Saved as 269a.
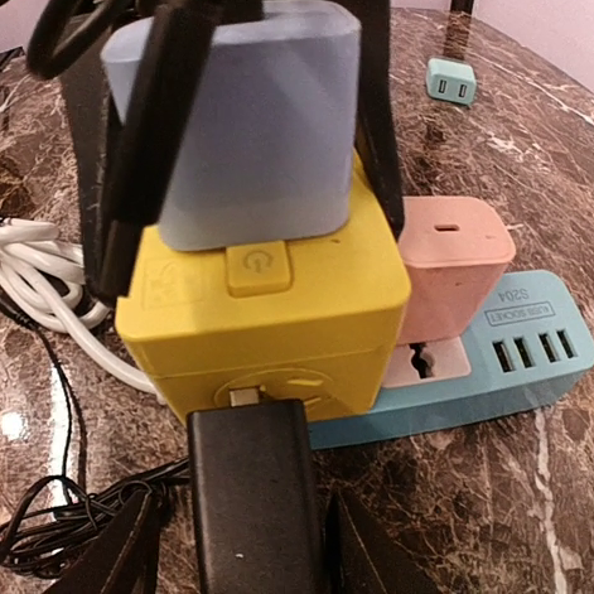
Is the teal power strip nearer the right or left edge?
Right

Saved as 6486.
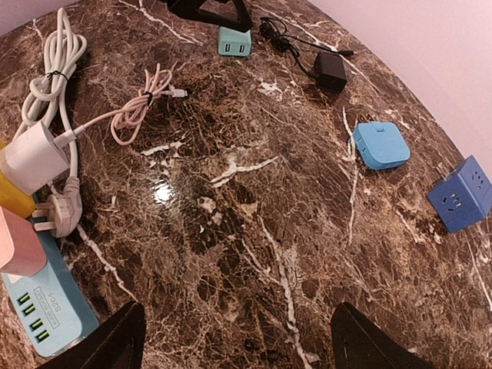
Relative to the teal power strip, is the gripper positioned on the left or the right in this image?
Right

